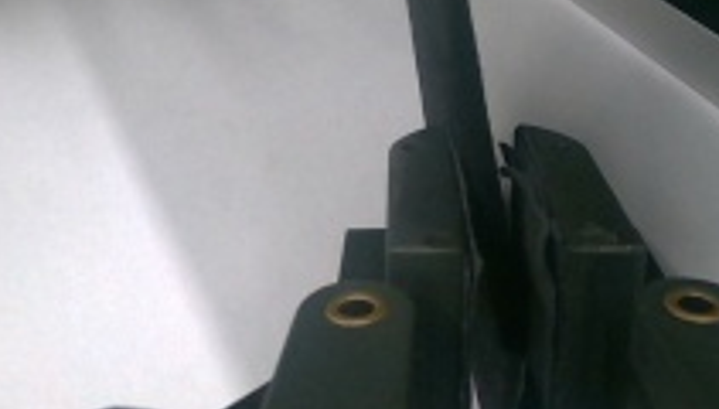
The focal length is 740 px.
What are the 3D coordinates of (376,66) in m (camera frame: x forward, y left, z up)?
(0.184, -0.005, 0.035)

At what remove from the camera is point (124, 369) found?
158 millimetres

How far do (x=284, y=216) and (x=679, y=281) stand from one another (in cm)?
10.8

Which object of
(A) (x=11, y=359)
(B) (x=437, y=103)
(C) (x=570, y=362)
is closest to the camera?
(C) (x=570, y=362)

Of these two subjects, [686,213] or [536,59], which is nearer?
[686,213]

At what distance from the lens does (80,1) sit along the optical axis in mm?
234

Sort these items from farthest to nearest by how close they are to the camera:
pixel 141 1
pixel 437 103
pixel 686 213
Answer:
pixel 141 1, pixel 686 213, pixel 437 103

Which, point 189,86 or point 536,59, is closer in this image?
point 536,59

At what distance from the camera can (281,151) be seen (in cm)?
17.8

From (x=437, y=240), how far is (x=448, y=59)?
0.03 metres

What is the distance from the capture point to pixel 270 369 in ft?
0.49

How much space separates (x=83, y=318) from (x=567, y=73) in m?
0.12

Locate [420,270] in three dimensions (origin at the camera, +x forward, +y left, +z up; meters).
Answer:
(0.075, -0.006, -0.007)

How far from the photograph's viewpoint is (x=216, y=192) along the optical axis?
0.18 meters

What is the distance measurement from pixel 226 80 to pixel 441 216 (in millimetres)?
129

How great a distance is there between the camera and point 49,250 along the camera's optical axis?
182 millimetres

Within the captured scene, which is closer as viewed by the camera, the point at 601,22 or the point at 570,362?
the point at 570,362

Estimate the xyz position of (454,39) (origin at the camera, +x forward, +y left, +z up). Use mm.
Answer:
(100, -13, 23)

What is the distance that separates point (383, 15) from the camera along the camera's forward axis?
0.636 feet

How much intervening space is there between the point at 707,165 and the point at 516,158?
0.219 feet

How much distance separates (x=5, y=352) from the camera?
0.17 m

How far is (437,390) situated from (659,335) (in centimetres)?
2.3

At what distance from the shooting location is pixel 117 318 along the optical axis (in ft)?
0.54
